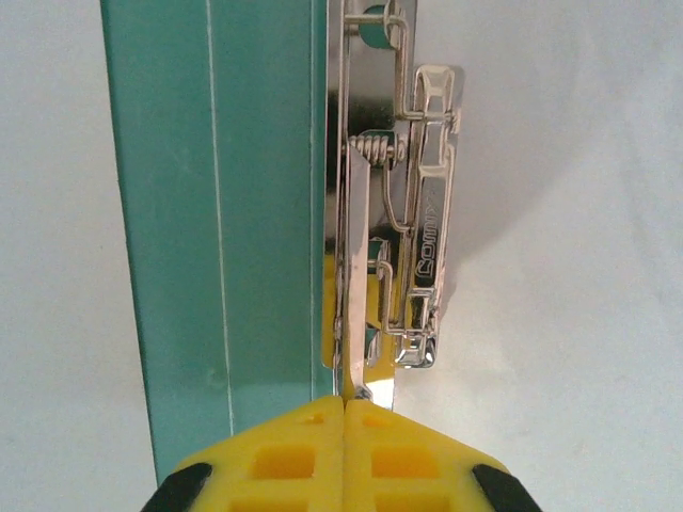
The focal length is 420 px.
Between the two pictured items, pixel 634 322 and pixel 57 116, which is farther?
pixel 634 322

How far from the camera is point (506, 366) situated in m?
0.11

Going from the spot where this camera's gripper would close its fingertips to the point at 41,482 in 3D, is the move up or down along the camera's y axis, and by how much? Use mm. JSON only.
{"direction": "down", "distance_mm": 19}

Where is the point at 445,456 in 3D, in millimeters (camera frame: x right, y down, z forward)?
(17, 31, 66)

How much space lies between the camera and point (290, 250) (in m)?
0.09

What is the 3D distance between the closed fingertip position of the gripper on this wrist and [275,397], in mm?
17

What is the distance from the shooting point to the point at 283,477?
71 mm

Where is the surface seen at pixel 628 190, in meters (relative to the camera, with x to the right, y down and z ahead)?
(0.070, -0.017, 0.102)

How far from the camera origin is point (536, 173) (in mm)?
97

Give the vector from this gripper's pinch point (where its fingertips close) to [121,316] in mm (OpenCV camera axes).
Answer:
(-50, -23, 1)

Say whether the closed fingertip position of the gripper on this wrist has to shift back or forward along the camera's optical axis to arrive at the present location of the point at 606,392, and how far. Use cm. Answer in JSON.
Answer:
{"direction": "forward", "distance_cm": 2.3}

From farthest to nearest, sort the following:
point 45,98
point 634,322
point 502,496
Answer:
point 634,322 → point 45,98 → point 502,496

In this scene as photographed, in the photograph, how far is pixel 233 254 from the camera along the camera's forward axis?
87 millimetres

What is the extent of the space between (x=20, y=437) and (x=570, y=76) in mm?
152

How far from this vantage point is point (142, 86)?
77 mm

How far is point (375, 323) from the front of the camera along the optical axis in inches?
3.60

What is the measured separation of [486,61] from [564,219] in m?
0.04

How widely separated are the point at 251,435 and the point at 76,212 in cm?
5.9

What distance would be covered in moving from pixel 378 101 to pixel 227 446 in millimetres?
68

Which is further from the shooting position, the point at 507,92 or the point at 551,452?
the point at 551,452

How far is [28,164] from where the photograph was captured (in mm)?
84

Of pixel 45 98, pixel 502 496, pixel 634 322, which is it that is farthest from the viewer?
pixel 634 322

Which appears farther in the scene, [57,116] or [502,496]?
[57,116]

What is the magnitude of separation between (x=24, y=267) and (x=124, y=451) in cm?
5.0

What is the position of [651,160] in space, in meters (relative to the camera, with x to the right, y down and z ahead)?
(0.075, -0.024, 0.100)

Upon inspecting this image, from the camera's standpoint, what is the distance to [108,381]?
98mm

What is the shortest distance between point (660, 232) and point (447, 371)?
0.211ft
